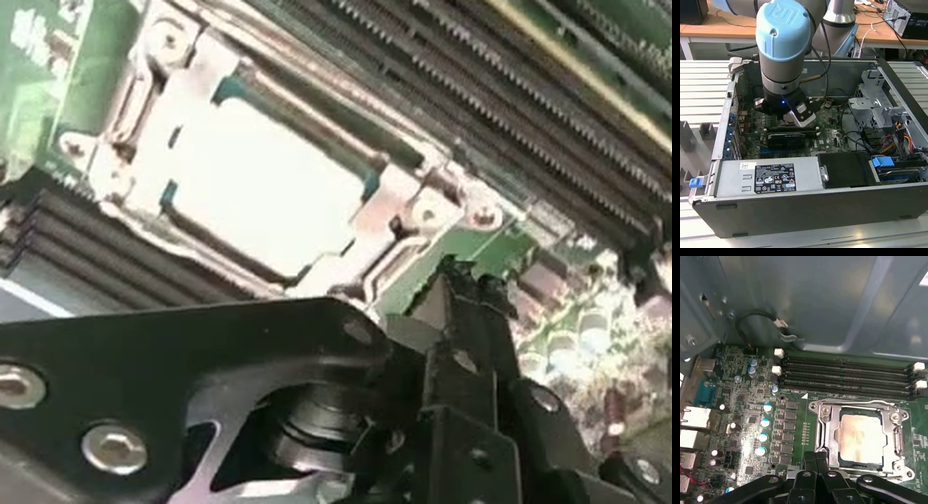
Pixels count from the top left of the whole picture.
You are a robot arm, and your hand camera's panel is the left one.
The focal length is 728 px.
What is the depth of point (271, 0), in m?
0.15
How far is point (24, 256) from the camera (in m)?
0.22
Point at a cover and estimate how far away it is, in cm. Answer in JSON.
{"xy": [155, 70], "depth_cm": 16.3}
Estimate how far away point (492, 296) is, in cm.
14.9
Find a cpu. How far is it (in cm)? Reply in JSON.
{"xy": [256, 189], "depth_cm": 17.9}
